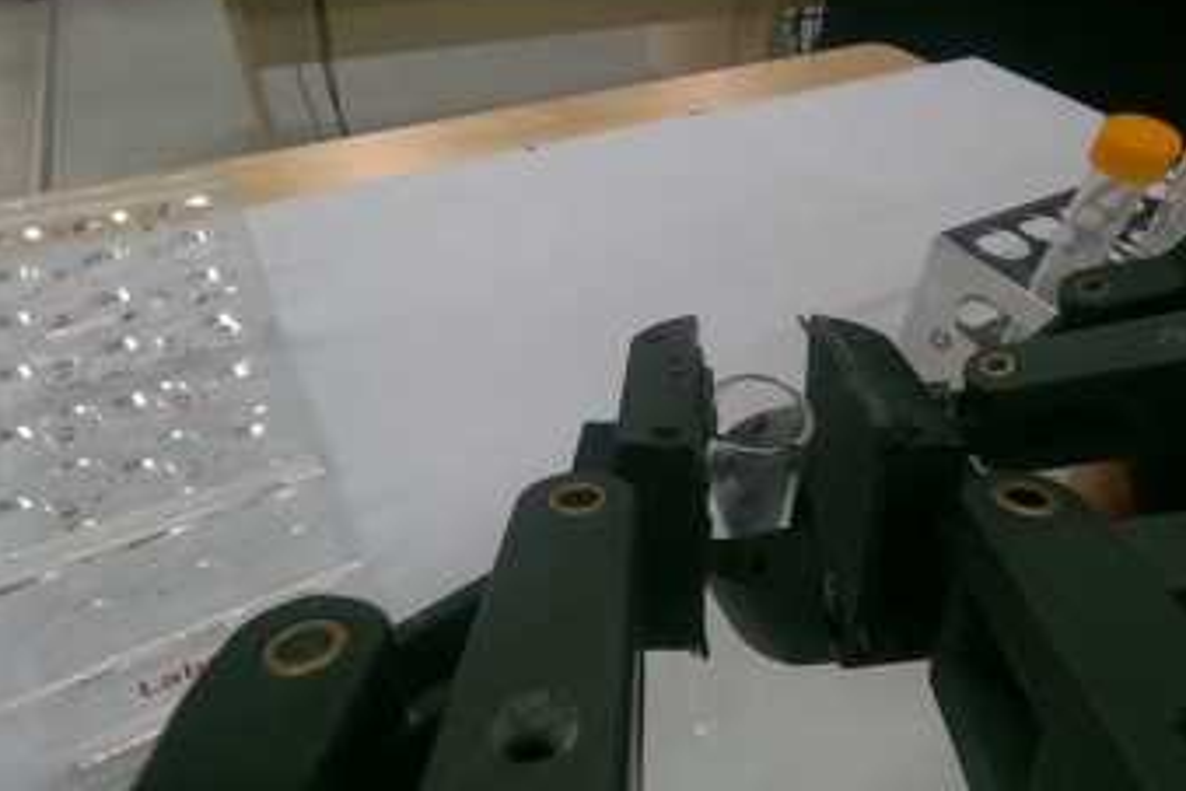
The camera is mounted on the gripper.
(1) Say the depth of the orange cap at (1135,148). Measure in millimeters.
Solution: Around 203 mm
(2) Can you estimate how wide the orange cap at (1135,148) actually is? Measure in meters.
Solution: Around 0.020 m
